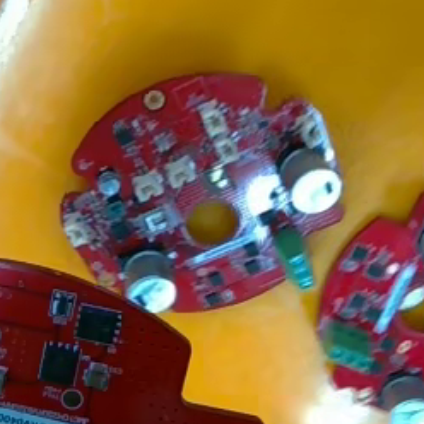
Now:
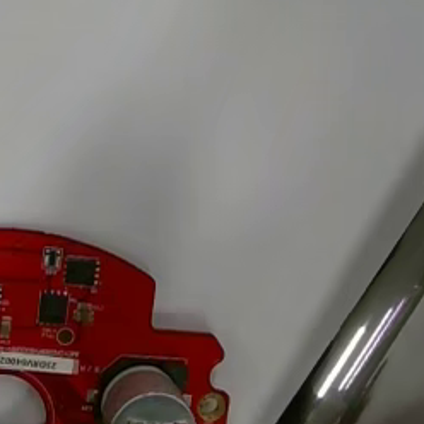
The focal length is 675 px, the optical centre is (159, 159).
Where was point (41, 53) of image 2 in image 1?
out of view
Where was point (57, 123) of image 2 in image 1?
out of view
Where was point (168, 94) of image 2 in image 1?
out of view
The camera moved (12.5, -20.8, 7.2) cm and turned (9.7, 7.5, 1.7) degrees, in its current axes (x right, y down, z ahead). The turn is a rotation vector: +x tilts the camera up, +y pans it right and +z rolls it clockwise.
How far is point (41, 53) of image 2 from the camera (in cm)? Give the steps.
In image 1: out of view, so can't triangulate
Depth by eye ≈ 12.5 cm
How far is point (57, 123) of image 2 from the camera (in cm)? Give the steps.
In image 1: out of view, so can't triangulate
Depth by eye ≈ 12.8 cm
